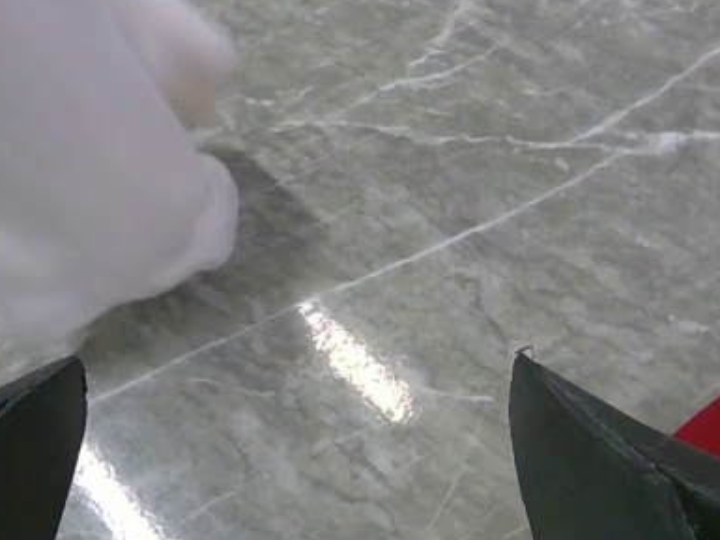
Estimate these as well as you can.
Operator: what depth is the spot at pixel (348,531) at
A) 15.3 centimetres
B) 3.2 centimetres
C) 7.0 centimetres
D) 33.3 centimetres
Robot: D
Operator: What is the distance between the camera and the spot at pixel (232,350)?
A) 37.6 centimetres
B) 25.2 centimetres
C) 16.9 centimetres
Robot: A
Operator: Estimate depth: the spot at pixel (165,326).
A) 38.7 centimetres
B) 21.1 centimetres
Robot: A
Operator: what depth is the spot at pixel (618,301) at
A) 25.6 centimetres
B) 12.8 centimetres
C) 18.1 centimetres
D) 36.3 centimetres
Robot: D
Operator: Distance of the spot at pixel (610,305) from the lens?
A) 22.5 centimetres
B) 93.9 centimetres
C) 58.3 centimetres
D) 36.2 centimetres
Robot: D
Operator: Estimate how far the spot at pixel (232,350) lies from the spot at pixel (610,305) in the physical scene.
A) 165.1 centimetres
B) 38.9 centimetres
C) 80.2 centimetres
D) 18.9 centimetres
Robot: D
